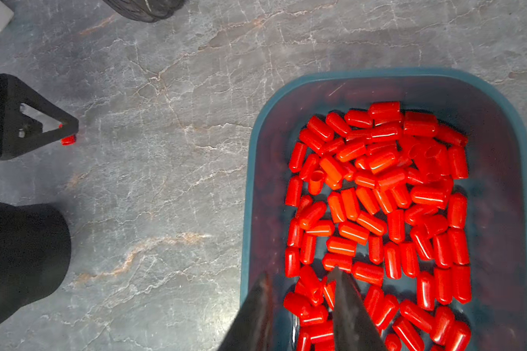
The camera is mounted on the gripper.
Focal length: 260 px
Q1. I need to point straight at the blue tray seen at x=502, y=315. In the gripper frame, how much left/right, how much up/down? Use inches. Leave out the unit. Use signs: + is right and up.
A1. [4.7, -2.7]

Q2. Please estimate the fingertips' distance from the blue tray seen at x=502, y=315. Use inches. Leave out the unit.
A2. 5.6

